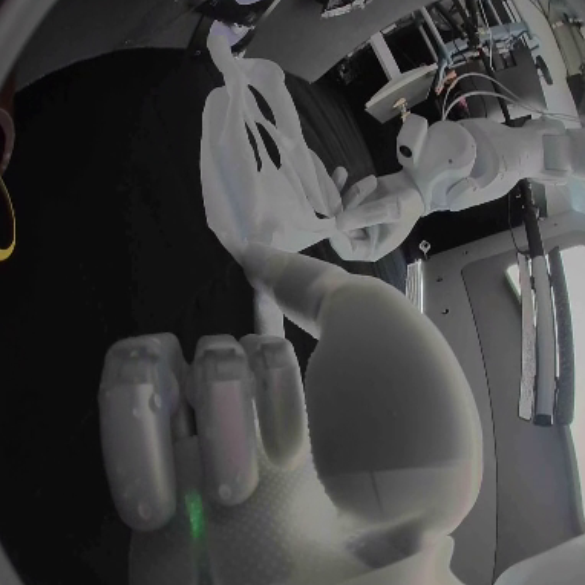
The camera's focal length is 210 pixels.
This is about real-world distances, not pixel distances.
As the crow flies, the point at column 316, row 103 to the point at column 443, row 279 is 208 centimetres.
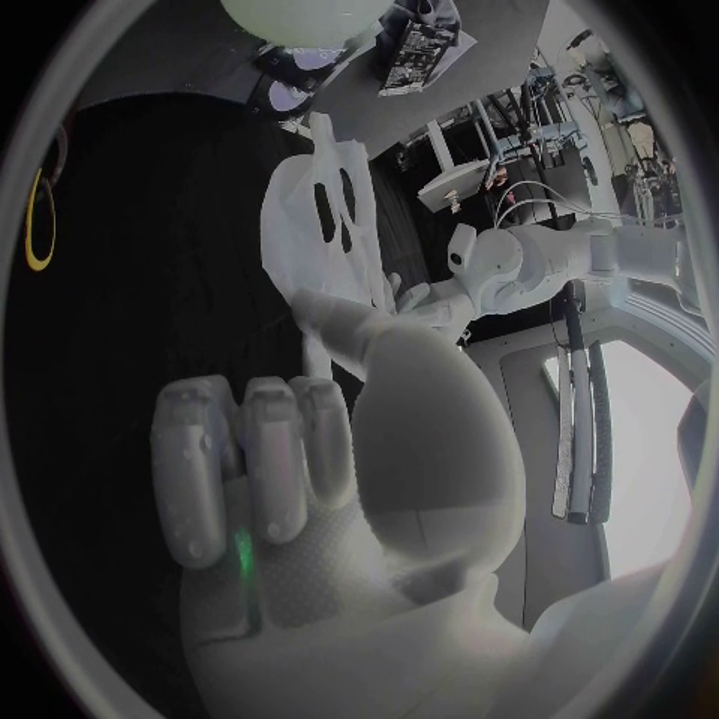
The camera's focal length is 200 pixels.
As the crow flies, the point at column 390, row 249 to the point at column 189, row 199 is 138 centimetres.
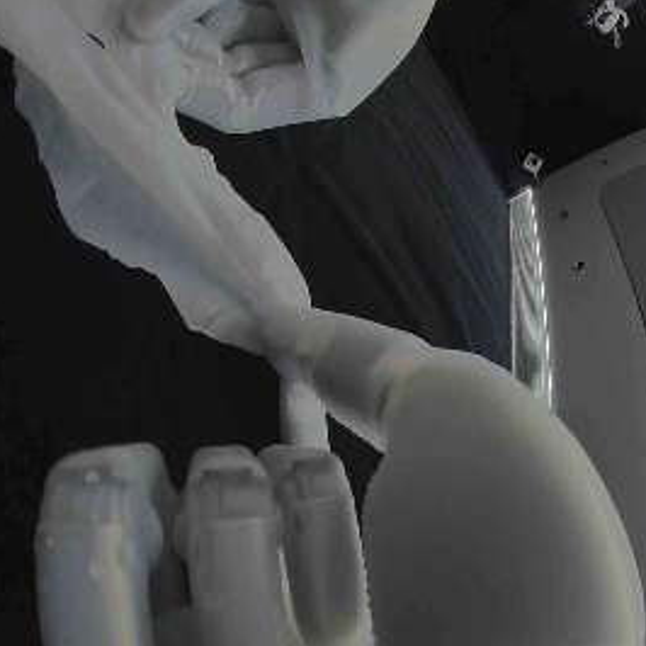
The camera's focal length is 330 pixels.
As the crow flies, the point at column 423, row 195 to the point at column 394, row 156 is 20 centimetres.
